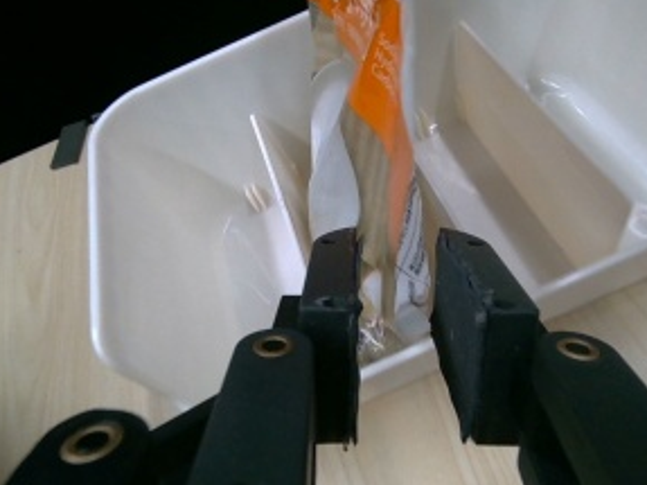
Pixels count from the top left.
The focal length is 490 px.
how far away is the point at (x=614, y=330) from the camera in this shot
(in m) About 0.192 meters.
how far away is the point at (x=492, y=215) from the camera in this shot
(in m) About 0.235 meters.
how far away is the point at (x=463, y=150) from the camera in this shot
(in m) About 0.260 meters.
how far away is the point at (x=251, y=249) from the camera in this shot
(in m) About 0.267 meters.
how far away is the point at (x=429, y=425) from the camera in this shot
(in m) About 0.196 meters.
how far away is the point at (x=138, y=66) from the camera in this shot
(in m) About 1.016 meters.
